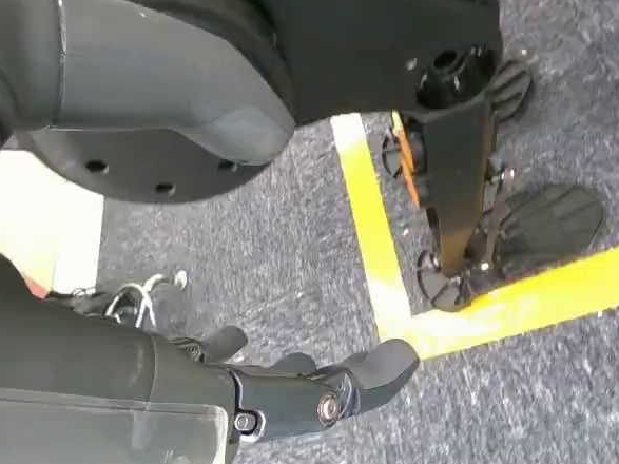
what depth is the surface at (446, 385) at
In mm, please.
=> ~703 mm
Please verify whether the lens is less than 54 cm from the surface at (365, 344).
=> nope
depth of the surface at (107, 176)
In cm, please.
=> ~22.0 cm
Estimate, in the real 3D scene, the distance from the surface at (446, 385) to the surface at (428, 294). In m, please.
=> ~0.141 m
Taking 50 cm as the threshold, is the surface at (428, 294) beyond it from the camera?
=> yep
